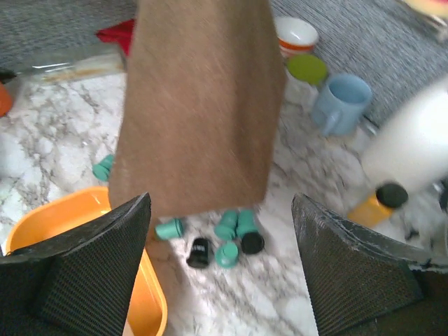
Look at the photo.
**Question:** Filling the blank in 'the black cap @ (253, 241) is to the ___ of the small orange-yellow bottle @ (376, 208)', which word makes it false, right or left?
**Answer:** right

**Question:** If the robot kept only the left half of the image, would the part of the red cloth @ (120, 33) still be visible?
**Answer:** yes

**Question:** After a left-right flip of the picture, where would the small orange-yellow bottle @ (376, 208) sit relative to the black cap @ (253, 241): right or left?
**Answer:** left

